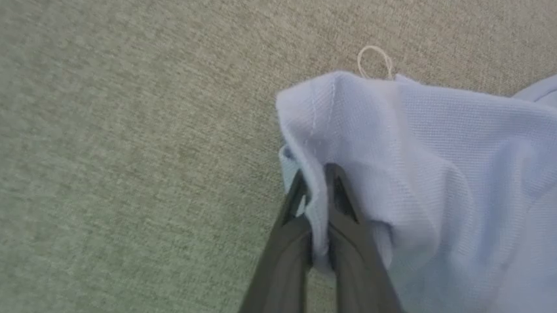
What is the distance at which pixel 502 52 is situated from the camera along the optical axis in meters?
0.154

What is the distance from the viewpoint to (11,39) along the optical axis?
0.109m

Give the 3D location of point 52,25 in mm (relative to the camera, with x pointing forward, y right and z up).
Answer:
(111, -73, 43)

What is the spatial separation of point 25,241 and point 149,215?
3.5 cm

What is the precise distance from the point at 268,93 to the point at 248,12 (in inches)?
1.32

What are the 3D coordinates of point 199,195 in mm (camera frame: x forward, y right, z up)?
(117, -26, -13)

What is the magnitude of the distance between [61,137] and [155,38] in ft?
0.141

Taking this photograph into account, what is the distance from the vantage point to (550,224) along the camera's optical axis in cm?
13.1

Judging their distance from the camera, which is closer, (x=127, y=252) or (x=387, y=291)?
(x=387, y=291)

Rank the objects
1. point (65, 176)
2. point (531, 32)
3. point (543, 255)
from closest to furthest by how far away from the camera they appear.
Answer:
point (65, 176)
point (543, 255)
point (531, 32)

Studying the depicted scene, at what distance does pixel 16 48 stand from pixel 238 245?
3.73 inches

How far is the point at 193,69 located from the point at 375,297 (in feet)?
0.310

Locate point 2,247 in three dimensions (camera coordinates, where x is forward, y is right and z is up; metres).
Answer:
(0.108, -0.081, -0.027)

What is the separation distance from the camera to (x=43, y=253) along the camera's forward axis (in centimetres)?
11.0

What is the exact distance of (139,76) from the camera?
11.5cm

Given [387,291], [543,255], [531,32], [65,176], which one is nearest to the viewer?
[387,291]

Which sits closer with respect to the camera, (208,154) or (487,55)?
(208,154)

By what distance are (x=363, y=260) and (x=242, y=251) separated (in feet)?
0.197

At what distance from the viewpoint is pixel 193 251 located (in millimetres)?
116

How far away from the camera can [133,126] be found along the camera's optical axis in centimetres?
11.4

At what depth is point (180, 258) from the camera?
11.6 cm

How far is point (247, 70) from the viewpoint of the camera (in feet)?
0.401
